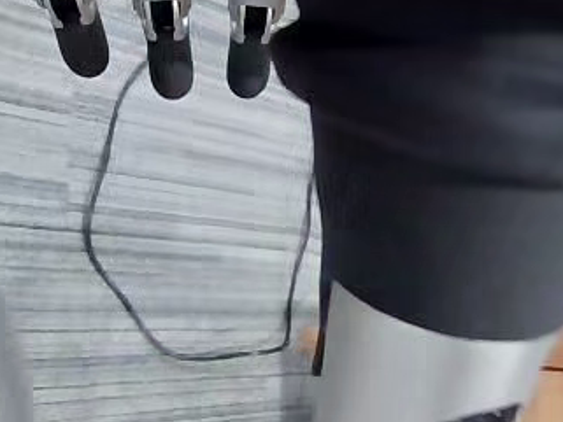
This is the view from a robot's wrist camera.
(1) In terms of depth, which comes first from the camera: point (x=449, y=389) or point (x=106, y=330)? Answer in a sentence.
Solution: Of point (x=449, y=389) and point (x=106, y=330), the lower depth value goes to point (x=449, y=389).
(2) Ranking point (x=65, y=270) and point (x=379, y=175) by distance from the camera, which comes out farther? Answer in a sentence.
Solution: Of point (x=65, y=270) and point (x=379, y=175), the camera is farther from point (x=65, y=270).
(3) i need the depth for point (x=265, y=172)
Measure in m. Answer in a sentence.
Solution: The scene depth at point (x=265, y=172) is 0.729 m.
